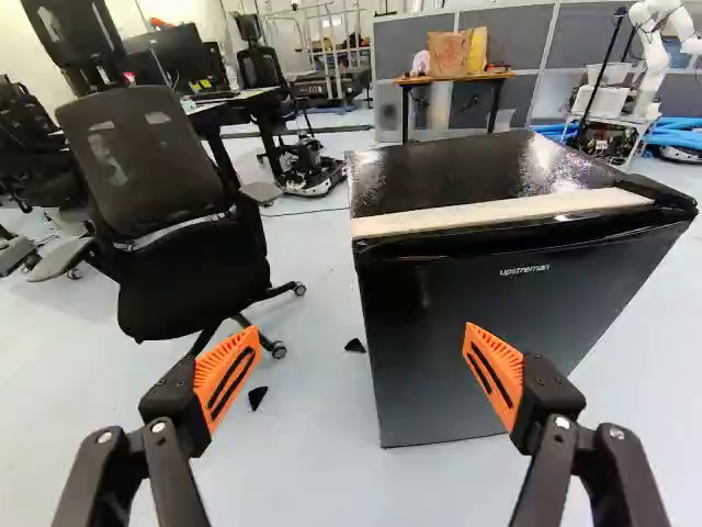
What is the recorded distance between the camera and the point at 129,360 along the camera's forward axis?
1178 millimetres

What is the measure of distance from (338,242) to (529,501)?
1.704 m

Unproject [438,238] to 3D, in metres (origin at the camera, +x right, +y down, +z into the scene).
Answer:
(0.096, -0.045, 0.328)

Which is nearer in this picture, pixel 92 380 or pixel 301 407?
pixel 301 407

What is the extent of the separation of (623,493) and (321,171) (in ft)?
8.504

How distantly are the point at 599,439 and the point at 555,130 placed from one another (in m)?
3.273

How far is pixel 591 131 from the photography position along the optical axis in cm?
207.9

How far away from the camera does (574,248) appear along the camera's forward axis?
0.339 metres

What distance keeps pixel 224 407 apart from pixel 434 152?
0.583 metres

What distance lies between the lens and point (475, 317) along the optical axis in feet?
1.364

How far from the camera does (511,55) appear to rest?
2.311 metres

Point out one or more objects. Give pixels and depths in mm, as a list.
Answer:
- fridge [482,318]: 419 mm

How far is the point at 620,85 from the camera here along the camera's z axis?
1.912 metres

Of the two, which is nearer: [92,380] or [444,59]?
[92,380]

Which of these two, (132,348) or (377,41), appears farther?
(377,41)

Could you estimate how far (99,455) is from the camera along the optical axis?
0.300ft

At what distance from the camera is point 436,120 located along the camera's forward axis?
285.4 centimetres

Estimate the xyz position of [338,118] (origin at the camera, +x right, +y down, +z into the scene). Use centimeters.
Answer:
(-38.5, -258.9, 431.0)
